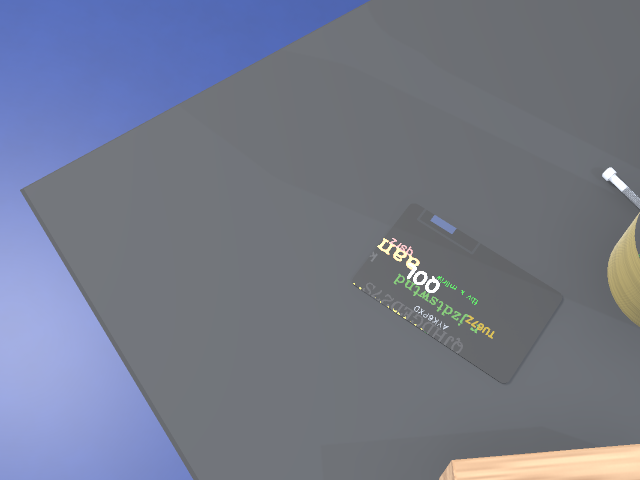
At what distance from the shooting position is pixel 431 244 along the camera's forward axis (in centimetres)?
41.3

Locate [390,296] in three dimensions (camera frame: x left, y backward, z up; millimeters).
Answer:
(-33, -401, -27)

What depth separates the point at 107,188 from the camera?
0.428 metres

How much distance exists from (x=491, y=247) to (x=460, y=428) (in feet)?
0.297

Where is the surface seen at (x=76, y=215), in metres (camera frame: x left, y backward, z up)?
(0.121, -0.421, 0.012)

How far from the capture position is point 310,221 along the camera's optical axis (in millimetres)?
420

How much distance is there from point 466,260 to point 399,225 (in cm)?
3.7

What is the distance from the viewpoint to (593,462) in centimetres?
32.7

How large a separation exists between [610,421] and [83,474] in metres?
0.817

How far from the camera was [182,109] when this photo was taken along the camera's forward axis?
0.448m

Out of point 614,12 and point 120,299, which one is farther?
point 614,12

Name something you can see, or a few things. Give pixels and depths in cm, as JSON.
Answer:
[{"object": "bolt", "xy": [621, 185], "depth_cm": 42.2}]

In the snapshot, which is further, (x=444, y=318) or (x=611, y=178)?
(x=611, y=178)

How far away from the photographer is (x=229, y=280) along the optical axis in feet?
1.332

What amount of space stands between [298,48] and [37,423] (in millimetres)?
776

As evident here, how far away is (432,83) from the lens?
455mm

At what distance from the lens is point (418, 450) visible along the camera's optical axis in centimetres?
37.1
